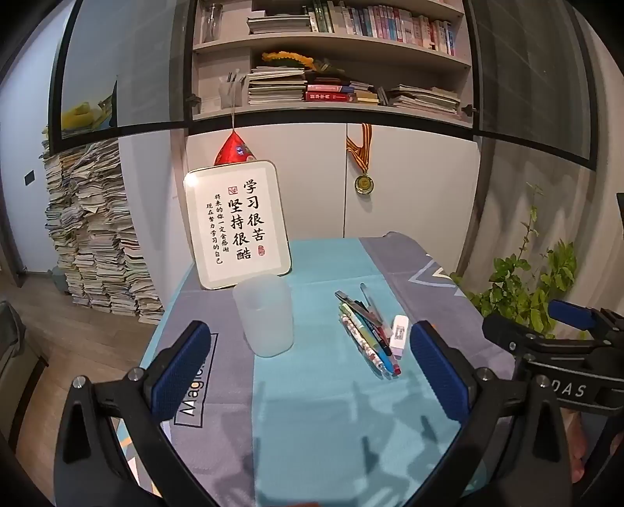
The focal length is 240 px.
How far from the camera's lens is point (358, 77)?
29.96 inches

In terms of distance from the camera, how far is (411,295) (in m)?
0.426

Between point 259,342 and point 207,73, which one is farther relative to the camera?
point 207,73

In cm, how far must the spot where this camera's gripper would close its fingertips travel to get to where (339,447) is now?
18.8

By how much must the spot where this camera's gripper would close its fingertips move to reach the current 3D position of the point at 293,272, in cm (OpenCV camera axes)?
(-4.1, 0.2, 37.2)

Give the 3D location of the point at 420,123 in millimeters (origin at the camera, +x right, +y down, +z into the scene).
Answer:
(369, -452, 674)

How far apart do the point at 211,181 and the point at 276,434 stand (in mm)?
442

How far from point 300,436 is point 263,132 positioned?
2.426ft

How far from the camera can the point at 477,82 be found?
0.557m

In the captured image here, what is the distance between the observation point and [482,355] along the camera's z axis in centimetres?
28.2

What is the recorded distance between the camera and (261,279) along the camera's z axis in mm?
320

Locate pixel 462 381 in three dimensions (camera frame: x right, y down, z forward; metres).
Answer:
(0.051, 0.044, 0.062)

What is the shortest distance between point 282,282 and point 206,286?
209mm

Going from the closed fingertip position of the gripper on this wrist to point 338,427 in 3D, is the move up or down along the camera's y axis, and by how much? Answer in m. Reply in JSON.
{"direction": "down", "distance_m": 0.162}

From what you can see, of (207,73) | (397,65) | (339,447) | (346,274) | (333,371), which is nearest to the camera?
(339,447)

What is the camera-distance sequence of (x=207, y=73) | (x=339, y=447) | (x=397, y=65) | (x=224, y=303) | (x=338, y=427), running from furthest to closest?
1. (x=397, y=65)
2. (x=207, y=73)
3. (x=224, y=303)
4. (x=338, y=427)
5. (x=339, y=447)

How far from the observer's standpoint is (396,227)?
32.93 inches

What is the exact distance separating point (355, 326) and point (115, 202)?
40.25 inches

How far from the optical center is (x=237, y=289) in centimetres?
30.3

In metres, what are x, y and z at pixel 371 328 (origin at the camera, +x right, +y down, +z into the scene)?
(0.087, 0.110, 0.338)

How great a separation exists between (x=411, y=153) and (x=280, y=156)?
0.430 m

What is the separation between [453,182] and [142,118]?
1.023 m

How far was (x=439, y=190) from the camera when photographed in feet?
2.525

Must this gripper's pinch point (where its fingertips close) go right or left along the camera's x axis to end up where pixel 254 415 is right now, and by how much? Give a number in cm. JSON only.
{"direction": "left", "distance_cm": 6.9}

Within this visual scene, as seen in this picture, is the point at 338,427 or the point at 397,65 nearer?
the point at 338,427

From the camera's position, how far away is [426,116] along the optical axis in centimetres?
65.6

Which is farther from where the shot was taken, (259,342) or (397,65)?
(397,65)
